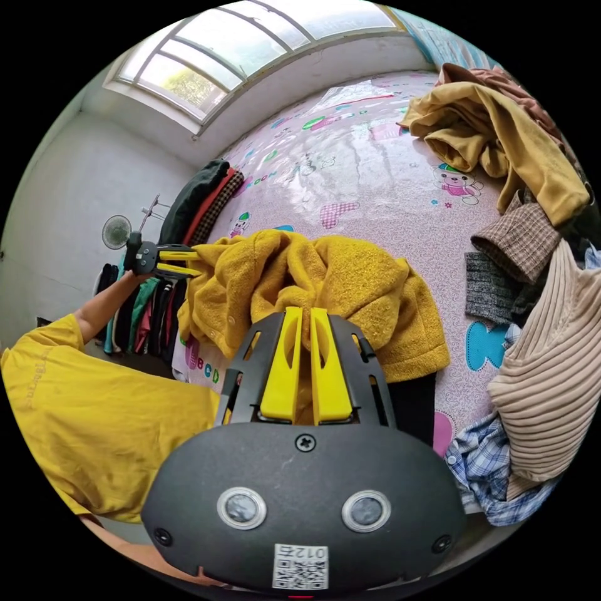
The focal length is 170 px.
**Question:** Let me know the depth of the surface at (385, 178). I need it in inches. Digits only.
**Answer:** 12.3

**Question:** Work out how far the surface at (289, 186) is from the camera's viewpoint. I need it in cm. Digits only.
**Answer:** 49.9

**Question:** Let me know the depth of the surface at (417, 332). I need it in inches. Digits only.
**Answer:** 8.2

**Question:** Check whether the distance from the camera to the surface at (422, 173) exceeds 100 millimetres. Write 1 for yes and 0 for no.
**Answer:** 1

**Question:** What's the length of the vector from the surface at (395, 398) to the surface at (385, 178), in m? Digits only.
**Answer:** 0.446

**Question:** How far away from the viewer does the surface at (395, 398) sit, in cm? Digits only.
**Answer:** 21.2

